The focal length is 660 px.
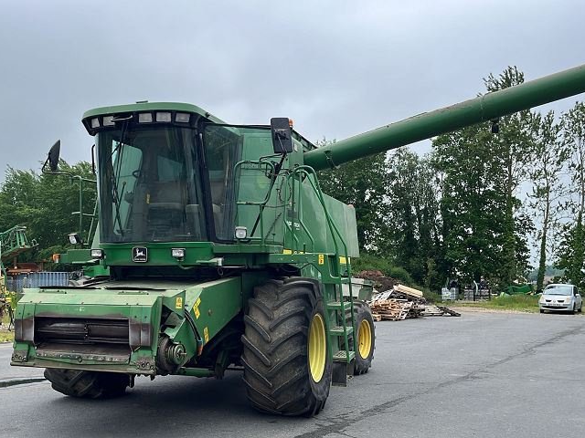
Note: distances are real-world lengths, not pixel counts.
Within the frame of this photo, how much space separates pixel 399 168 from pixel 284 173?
52322 millimetres

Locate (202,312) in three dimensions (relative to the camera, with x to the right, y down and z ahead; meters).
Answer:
(-0.85, 0.89, 6.18)

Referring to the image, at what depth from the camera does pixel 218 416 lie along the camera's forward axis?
7.14m

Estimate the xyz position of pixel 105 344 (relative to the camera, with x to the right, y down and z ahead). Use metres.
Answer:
(-1.68, 1.13, 5.82)

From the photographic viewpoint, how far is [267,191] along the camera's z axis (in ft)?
24.9

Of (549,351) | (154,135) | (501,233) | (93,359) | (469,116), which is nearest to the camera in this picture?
(93,359)

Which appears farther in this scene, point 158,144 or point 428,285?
point 428,285

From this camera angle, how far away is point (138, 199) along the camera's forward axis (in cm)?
690

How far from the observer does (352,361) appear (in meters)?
8.61

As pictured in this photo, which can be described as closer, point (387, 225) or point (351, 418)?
point (351, 418)

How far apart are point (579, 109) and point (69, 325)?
158ft

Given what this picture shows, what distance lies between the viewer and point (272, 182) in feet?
24.2

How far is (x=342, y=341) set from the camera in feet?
27.9

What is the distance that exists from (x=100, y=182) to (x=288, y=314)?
8.25ft

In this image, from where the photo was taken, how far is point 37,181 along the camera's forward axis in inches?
2116

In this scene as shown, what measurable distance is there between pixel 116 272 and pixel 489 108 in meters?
5.40

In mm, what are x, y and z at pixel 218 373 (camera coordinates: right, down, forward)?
(-807, 1678, 7063)

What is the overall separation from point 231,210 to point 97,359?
2245 mm

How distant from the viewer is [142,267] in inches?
288

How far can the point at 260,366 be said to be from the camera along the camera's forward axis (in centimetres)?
646

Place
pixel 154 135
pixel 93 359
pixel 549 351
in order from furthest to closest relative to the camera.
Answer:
pixel 549 351 → pixel 154 135 → pixel 93 359

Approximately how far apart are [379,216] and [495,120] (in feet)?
161
